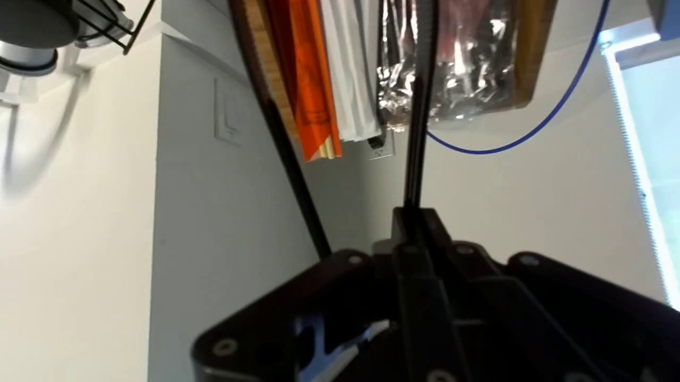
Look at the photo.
The photo places the spot at pixel column 141, row 303 at a depth of 20.3 in.
The photo places the spot at pixel column 354, row 85 at a depth of 10.0 in.
The photo places the spot at pixel column 50, row 64 at a depth of 11.8 in.
